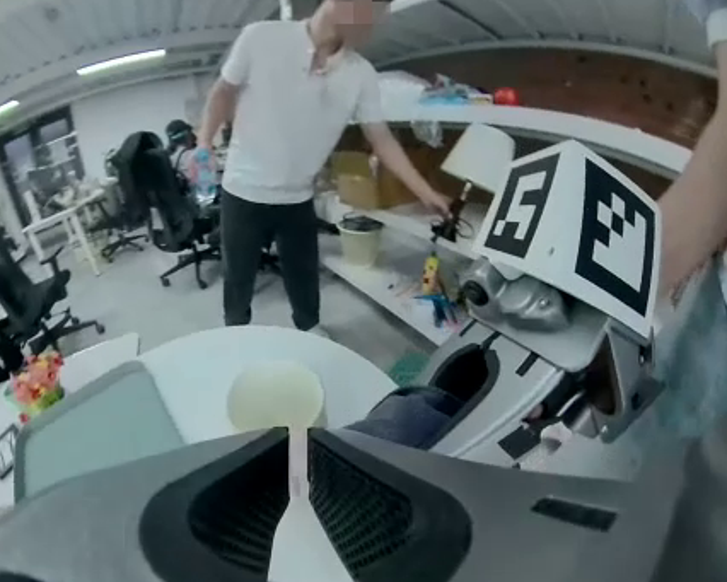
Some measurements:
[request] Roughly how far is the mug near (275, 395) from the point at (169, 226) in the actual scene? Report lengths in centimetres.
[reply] 172.3 cm
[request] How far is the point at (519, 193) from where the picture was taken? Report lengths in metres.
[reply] 0.143 m
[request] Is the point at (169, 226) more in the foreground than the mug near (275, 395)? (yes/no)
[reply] No
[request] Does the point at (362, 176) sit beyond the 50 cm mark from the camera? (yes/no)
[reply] Yes
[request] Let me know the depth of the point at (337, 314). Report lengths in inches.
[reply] 59.9 in
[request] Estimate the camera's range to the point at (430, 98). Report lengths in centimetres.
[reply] 83.8 cm
